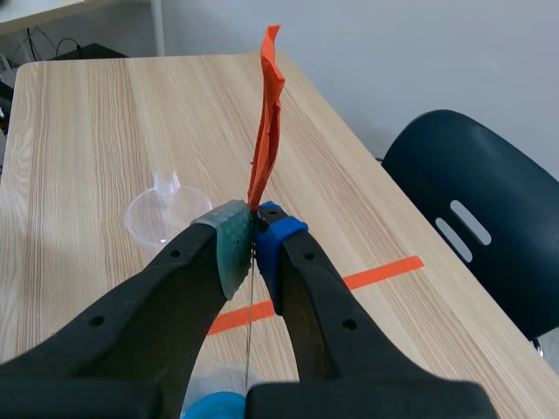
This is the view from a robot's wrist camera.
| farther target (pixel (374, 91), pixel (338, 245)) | Pixel (374, 91). |
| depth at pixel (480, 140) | 62.8 centimeters. |
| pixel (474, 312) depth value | 45.7 centimeters. |
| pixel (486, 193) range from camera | 60.4 centimeters. |
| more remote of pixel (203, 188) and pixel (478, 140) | Pixel (478, 140). |
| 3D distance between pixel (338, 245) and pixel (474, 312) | 20.3 centimeters. |
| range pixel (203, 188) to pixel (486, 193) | 49.1 centimeters. |
